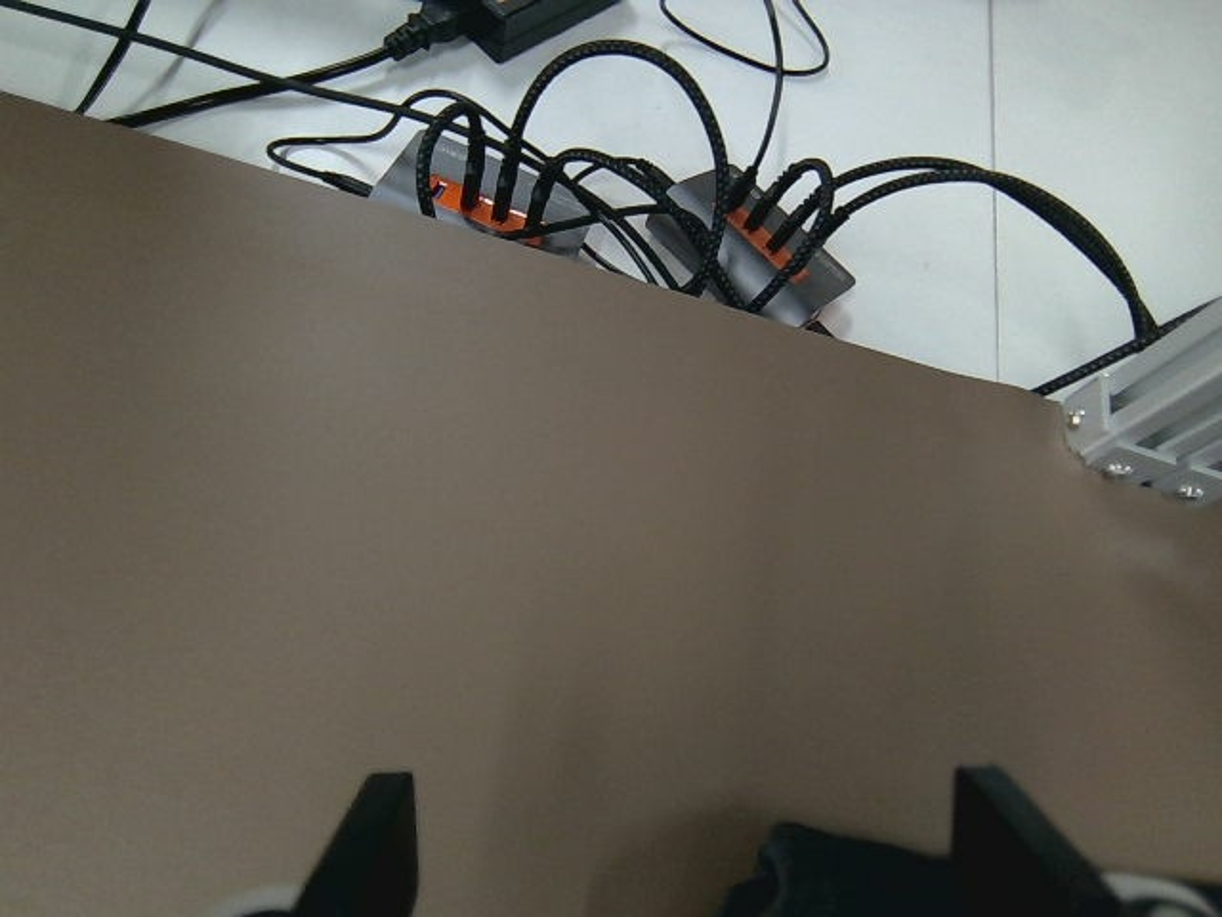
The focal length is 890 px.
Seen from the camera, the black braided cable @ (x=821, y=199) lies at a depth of 15.8 inches.
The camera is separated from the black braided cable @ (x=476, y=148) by 15.5 inches.
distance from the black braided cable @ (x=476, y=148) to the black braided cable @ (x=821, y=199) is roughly 6.2 inches
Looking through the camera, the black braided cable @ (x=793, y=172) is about 17.2 inches away.
